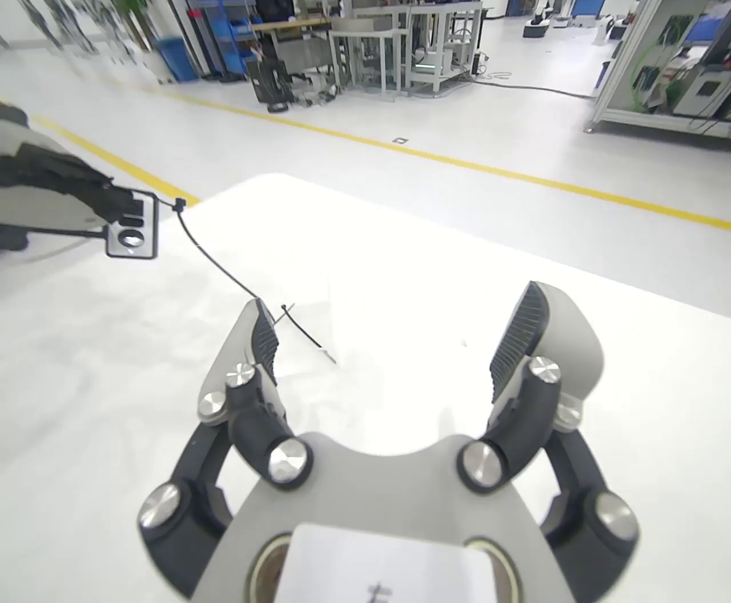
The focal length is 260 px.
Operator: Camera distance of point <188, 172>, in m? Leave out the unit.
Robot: 2.09
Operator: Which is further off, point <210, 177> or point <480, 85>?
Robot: point <480, 85>
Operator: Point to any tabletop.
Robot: <457, 257>
